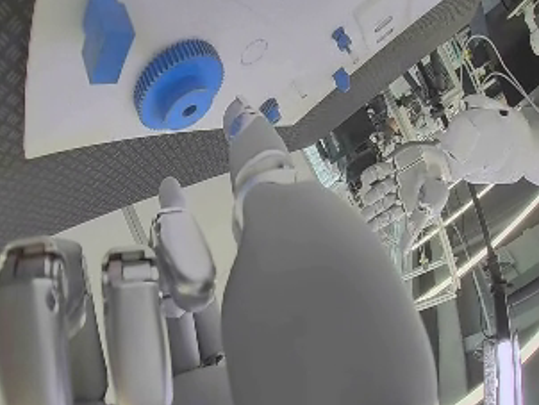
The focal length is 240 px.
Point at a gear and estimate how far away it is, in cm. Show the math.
Location: (179, 84)
Opposite edges: (142, 123), (214, 51)
Span in the image = sqrt((214 - 142)^2 + (123 - 51)^2) = 102 px
True span ≈ 5.4 cm
Depth = focal length * true span / span in the image = 240 * 5.4 / 102 = 12.7 cm
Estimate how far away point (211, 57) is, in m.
0.124
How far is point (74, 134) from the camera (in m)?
0.126
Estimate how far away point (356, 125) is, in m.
1.677
